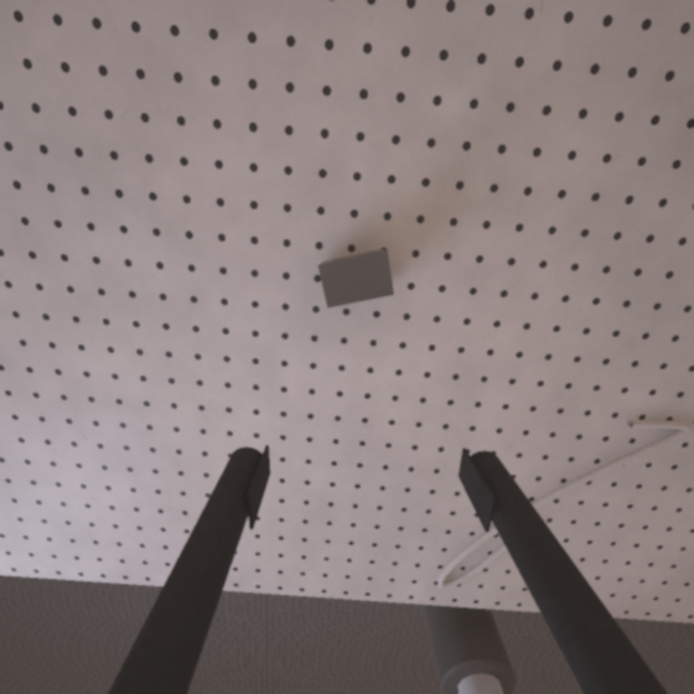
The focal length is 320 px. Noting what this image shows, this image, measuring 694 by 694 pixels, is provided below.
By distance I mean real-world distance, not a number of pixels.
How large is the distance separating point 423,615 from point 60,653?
6.170 ft

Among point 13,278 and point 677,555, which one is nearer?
point 13,278

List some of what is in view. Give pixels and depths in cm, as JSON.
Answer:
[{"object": "block", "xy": [356, 278], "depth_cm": 20.9}]

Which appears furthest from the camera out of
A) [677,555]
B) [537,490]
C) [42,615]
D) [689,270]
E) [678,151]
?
[42,615]

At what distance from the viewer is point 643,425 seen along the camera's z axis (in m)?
0.282

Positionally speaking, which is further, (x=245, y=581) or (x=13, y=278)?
(x=245, y=581)

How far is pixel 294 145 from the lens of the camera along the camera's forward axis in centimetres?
22.4

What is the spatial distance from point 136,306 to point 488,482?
10.98 inches

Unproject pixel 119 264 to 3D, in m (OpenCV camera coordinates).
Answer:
(-0.177, -0.064, 0.251)

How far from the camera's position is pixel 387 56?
0.680 feet

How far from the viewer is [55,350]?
274mm

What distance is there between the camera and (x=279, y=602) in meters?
1.526

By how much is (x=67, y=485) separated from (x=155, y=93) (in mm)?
356

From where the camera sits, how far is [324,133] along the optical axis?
0.726 ft

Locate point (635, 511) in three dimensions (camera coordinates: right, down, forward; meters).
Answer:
(0.287, 0.164, 0.320)

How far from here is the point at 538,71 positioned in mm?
209

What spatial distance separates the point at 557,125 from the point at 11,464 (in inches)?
21.45

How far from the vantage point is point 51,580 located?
58.99 inches
